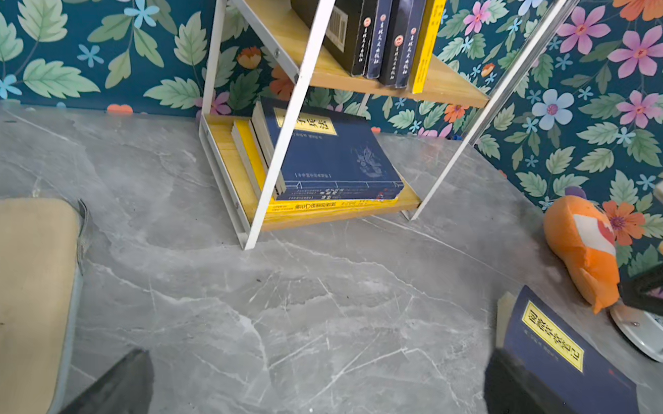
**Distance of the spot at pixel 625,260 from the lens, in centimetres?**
73.9

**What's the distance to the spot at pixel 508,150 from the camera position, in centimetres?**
90.1

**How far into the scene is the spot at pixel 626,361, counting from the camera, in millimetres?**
533

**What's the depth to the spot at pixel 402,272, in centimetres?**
46.5

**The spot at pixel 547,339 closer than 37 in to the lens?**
Yes.

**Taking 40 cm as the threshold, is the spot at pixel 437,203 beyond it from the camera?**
Yes.

